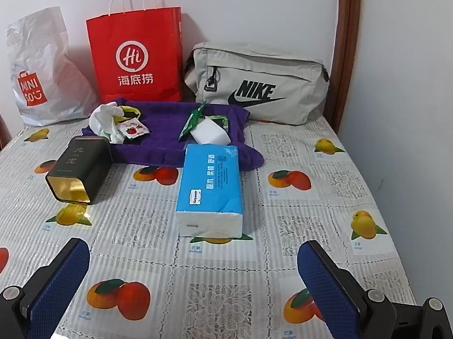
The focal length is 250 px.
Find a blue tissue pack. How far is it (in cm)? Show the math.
Location: (211, 189)
Edges: (178, 191), (241, 191)
Size in the image = 241 - 178 = 63 px
Real size ≈ 8.6 cm
Distance = focal length × real size / size in the image = 250 × 8.6 / 63 = 34.1 cm
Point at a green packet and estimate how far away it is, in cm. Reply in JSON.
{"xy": [194, 121], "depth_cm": 53.6}
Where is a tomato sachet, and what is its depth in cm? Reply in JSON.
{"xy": [132, 128], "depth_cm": 54.2}
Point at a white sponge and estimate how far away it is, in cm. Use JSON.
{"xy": [209, 133], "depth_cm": 46.9}
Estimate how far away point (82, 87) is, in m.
0.612
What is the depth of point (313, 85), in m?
0.554
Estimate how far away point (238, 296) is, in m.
0.274
